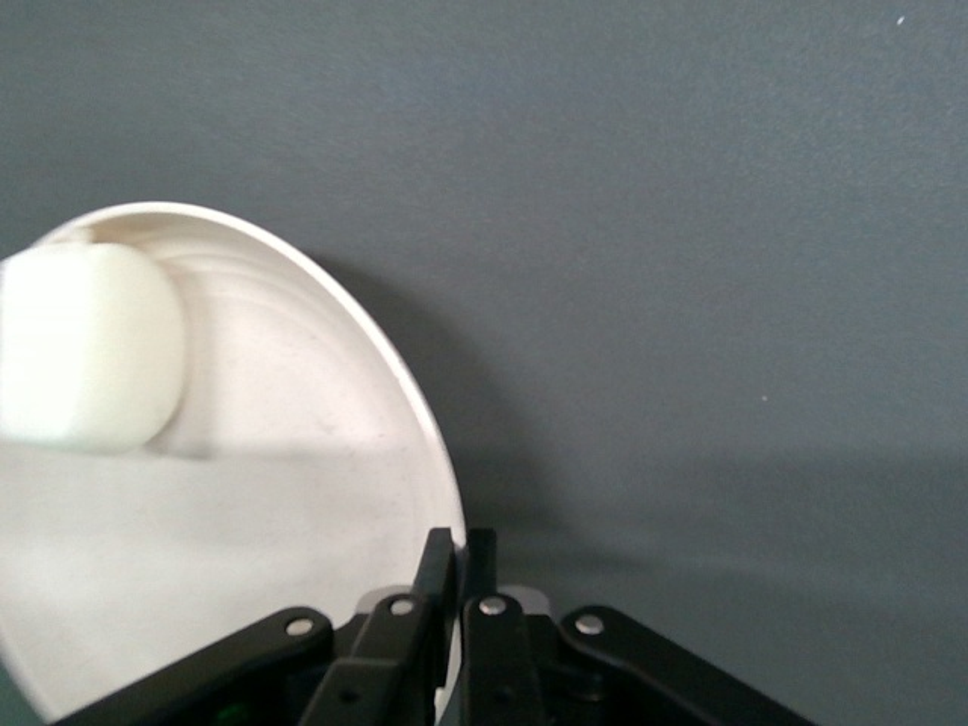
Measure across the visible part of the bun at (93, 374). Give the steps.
Real size ≈ 6.4 cm
Edge pixels: (93, 242), (93, 449)
Size in pixels = 449 − 242 = 207 px
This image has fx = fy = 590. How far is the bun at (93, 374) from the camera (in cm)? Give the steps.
Depth = focal length × real size / size in pixels = 590 × 6.4 / 207 = 18.2 cm
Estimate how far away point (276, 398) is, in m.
0.199
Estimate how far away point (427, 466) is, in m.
0.178
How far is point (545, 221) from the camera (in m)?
0.181
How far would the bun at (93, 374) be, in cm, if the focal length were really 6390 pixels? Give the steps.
Depth = focal length × real size / size in pixels = 6390 × 6.4 / 207 = 197.6 cm
